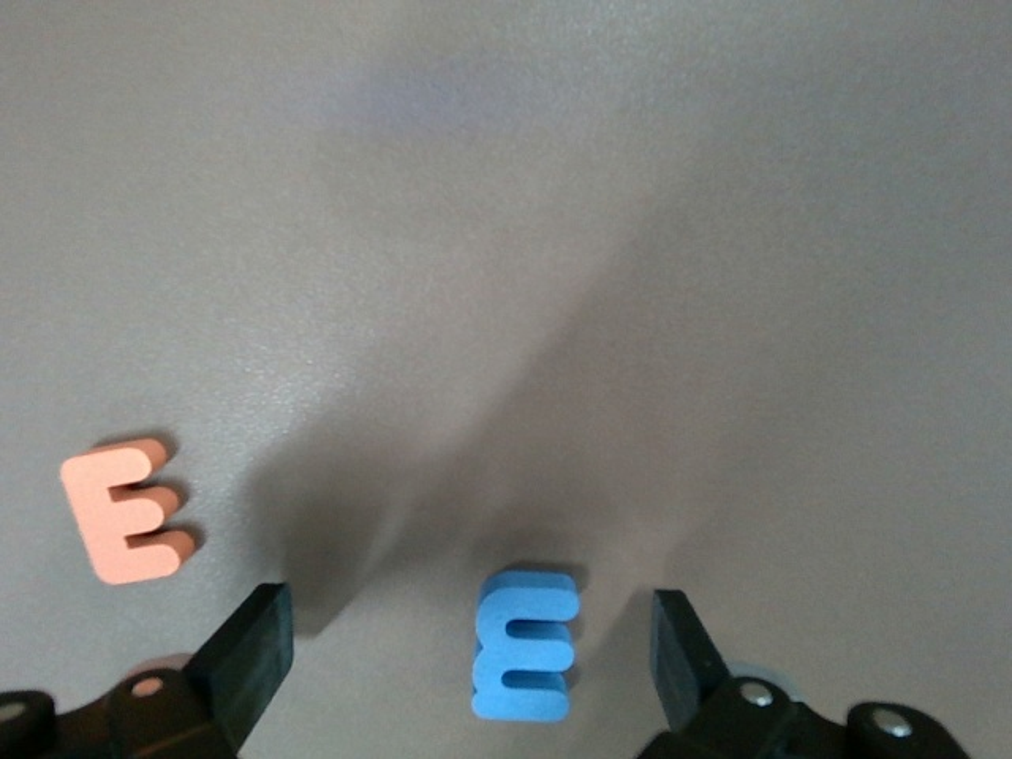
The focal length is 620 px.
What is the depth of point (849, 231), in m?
0.133
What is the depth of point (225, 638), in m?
0.123
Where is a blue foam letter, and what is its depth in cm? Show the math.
Location: (525, 652)
Edge pixels: (478, 642), (572, 649)
Apparent size = sqrt((572 - 478)^2 + (649 - 642)^2) = 94 px
Actual size ≈ 2.3 cm
Distance = focal length * actual size / apparent size = 620 * 2.3 / 94 = 15.2 cm
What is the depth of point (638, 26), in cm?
12.4
